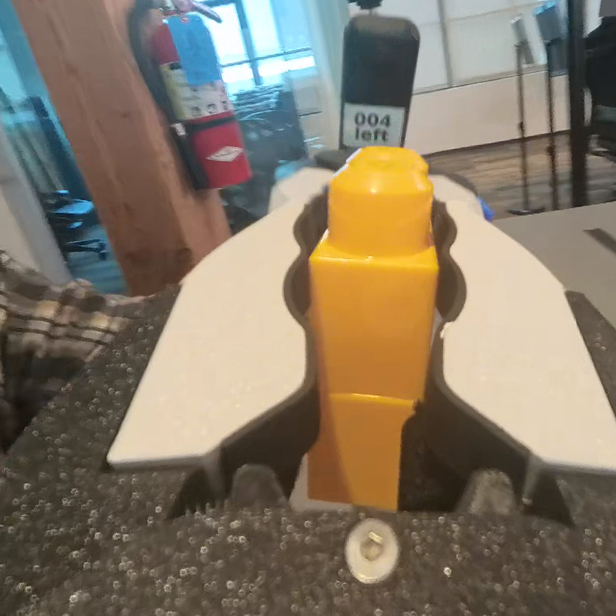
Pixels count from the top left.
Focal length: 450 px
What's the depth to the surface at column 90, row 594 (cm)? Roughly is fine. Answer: I'd estimate 5 centimeters.
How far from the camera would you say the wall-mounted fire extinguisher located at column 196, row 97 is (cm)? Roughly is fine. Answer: 81 centimeters.
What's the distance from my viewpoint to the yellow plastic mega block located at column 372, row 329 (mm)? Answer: Maybe 113 millimeters.
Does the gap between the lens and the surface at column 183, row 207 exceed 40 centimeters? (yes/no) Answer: yes
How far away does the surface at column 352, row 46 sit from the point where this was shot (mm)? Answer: Roughly 239 millimeters from the viewpoint.
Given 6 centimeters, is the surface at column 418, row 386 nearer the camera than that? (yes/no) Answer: no
